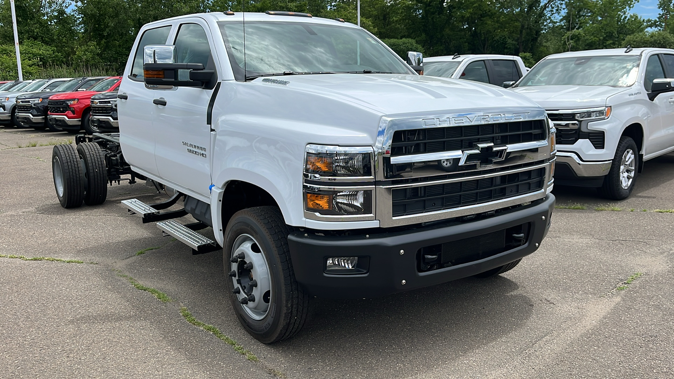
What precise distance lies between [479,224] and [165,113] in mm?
2725

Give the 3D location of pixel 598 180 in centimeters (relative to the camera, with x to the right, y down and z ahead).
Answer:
(313, -11, 699)

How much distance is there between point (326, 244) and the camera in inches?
118

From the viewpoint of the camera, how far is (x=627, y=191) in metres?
7.32

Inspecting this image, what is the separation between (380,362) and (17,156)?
40.0ft

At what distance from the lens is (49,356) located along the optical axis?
11.3 ft

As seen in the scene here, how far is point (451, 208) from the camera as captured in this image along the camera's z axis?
3.29 meters

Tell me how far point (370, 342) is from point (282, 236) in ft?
3.02

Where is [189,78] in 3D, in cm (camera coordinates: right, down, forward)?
(-107, -80, 424)

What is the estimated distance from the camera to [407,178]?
3072mm

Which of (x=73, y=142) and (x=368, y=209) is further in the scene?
(x=73, y=142)

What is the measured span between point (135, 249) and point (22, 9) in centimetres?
4702

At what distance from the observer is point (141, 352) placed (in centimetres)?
349

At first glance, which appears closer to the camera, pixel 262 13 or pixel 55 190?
pixel 262 13

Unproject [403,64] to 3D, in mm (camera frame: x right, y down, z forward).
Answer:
(567, -1072, 4996)

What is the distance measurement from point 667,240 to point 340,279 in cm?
398

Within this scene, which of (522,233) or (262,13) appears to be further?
(262,13)

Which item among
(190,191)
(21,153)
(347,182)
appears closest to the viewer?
(347,182)

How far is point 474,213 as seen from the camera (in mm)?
3361

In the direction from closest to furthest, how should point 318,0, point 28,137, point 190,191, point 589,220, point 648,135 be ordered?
point 190,191 < point 589,220 < point 648,135 < point 28,137 < point 318,0

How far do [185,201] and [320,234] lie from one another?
2.12m

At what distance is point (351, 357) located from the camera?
11.3 feet

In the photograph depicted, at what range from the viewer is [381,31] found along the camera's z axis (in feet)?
215
